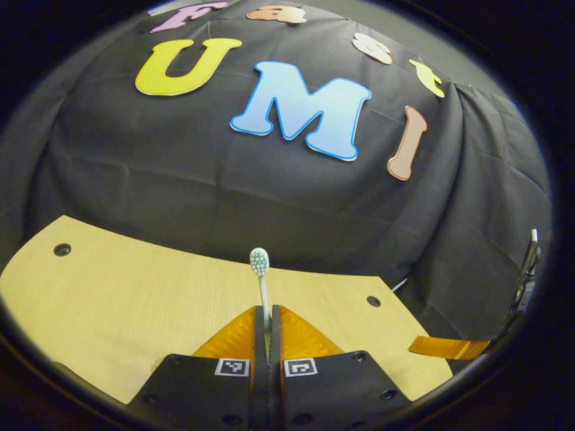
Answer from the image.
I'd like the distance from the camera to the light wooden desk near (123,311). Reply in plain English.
Maybe 8.4 inches.

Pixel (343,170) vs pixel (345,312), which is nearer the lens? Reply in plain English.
Going with pixel (345,312).

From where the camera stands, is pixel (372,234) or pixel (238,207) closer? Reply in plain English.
Closer: pixel (238,207)

